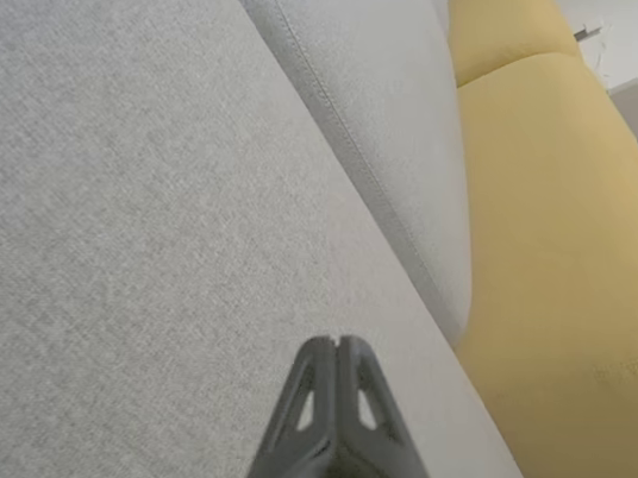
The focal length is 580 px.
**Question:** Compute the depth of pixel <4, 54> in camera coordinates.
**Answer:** ~19.5 centimetres

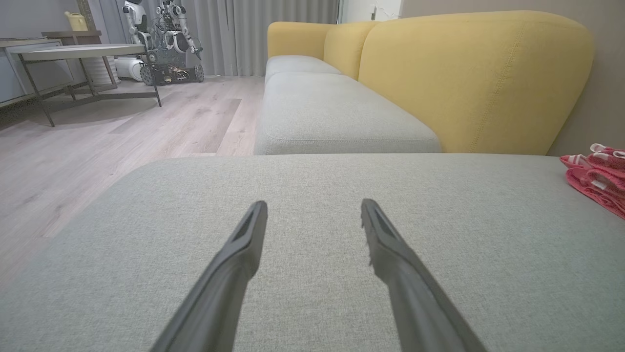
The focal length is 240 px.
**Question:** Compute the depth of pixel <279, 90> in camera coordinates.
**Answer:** ~104.2 centimetres

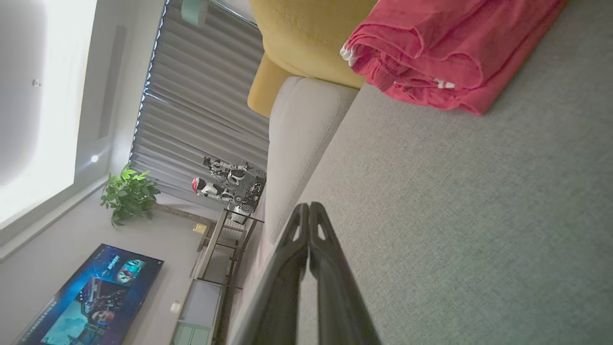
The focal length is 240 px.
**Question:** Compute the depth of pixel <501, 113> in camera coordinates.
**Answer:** ~15.5 centimetres

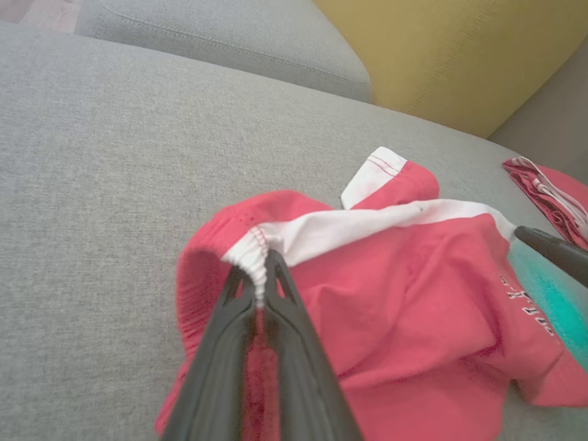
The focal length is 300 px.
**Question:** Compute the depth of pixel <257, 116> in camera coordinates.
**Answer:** ~27.7 centimetres

